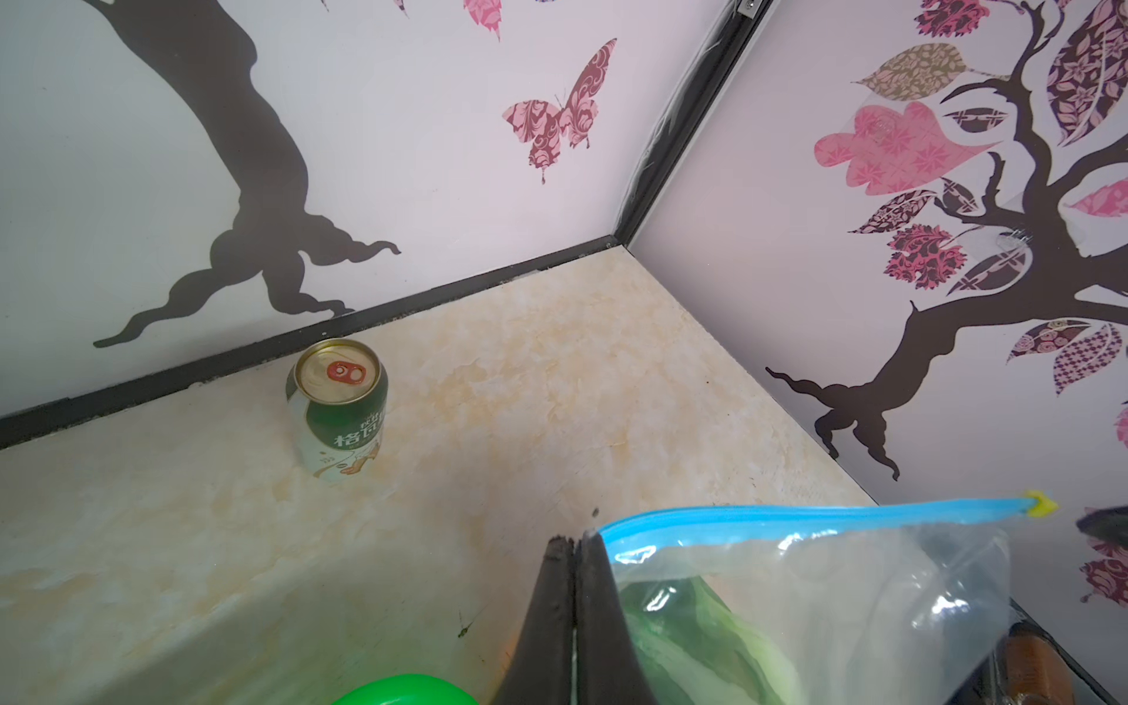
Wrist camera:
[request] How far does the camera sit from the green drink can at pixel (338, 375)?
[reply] 0.280 meters
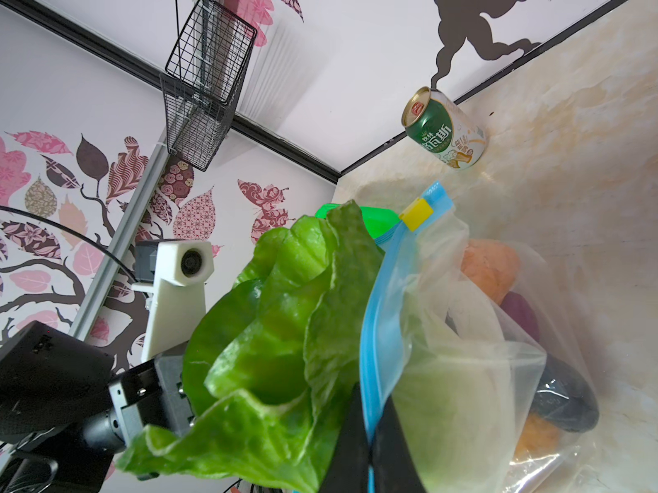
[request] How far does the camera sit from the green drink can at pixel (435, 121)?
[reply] 0.352 meters
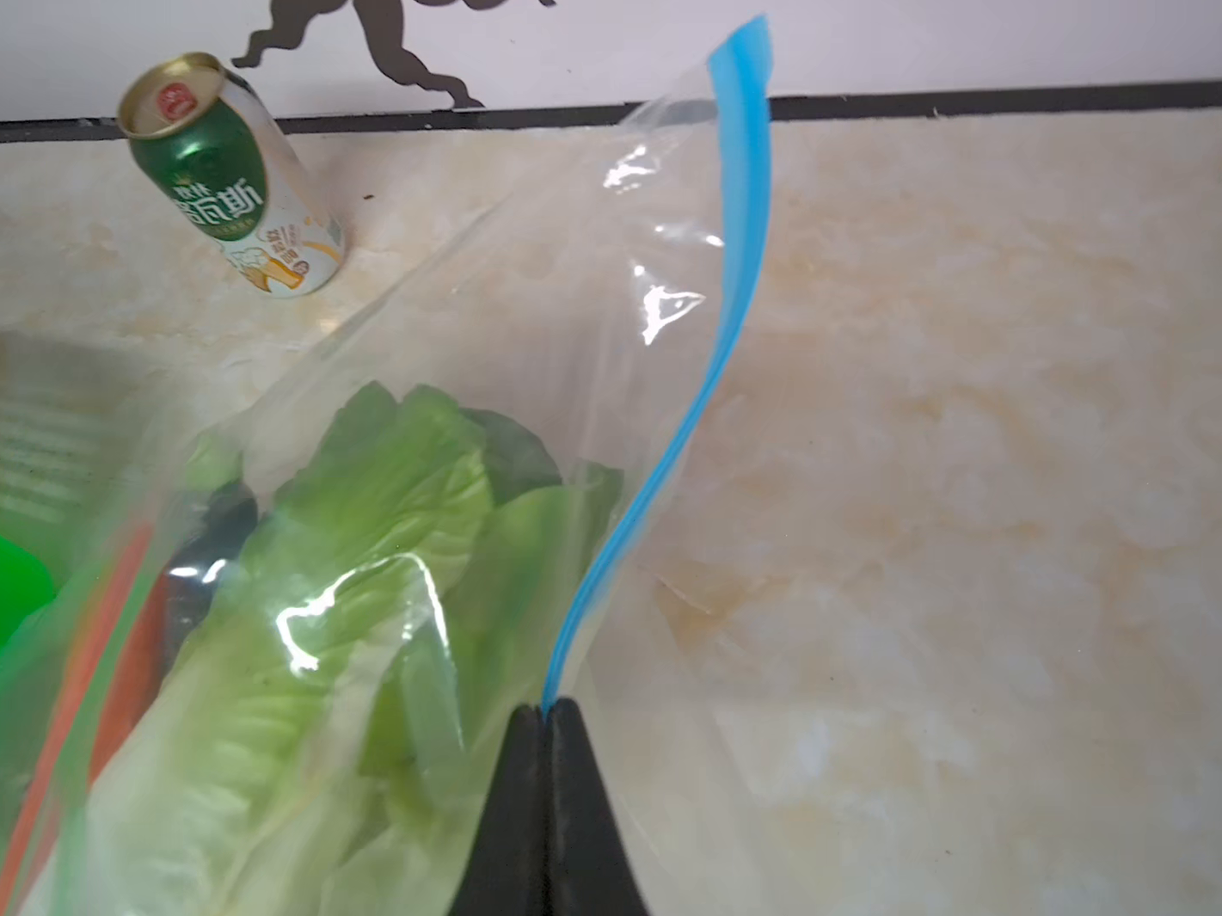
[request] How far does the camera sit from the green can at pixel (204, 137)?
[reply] 0.266 meters
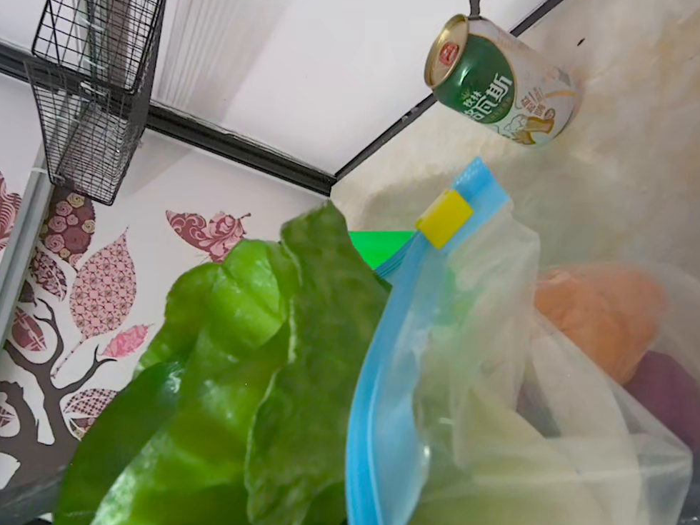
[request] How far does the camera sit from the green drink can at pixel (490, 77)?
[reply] 0.355 meters
